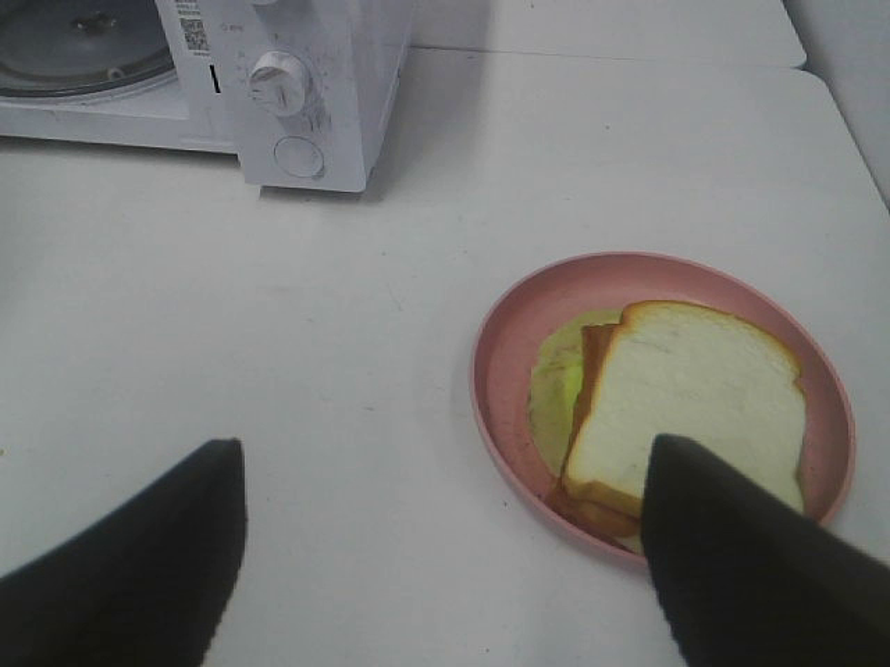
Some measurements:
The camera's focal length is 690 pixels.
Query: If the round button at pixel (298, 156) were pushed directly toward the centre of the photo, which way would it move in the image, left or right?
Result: right
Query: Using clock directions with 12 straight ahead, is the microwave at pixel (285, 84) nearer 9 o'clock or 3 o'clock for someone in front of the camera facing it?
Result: 3 o'clock
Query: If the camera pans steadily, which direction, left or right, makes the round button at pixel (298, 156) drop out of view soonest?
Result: right
